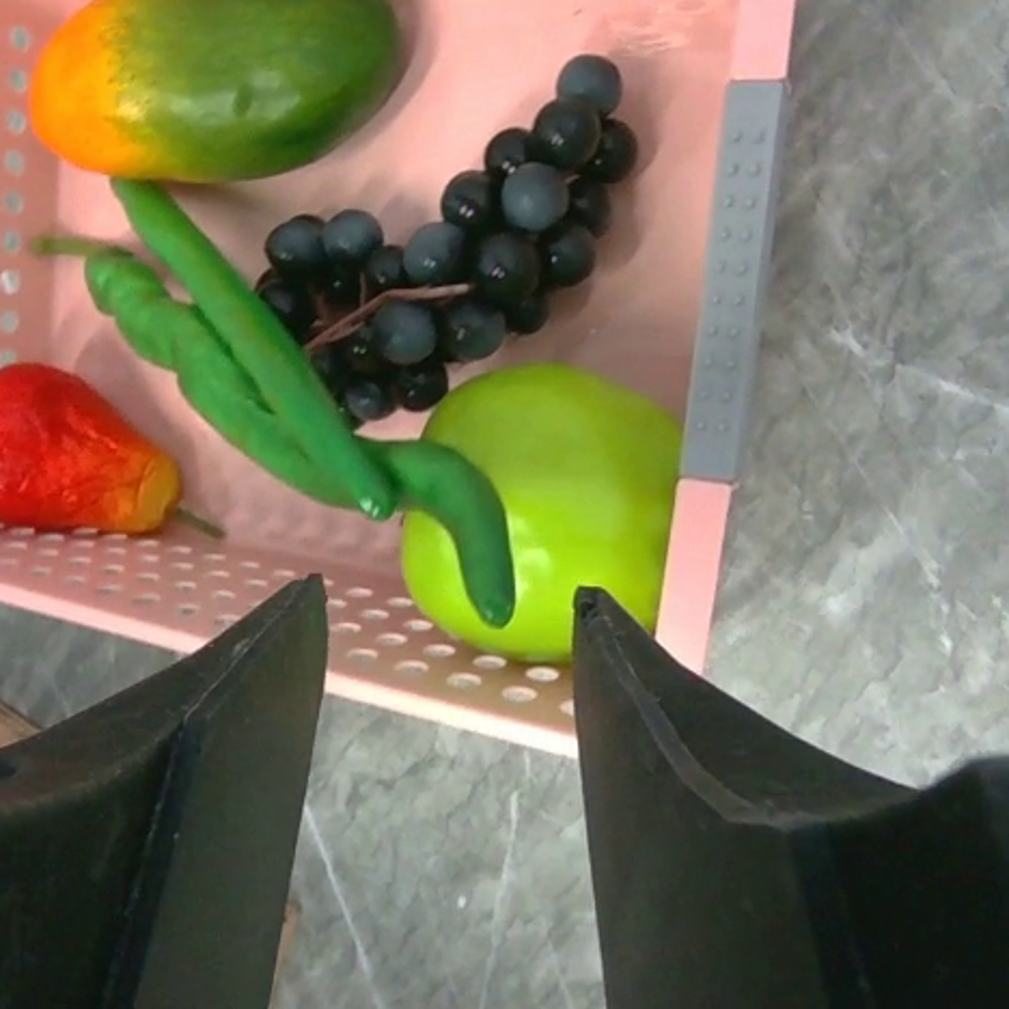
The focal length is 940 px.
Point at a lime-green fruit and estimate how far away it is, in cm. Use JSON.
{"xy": [563, 503], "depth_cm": 21.6}
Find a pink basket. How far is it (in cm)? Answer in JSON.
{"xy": [89, 568], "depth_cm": 29.7}
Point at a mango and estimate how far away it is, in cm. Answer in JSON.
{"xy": [205, 72], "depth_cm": 27.1}
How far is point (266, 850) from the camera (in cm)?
11.0
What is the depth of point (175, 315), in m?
0.286
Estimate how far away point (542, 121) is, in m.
0.249
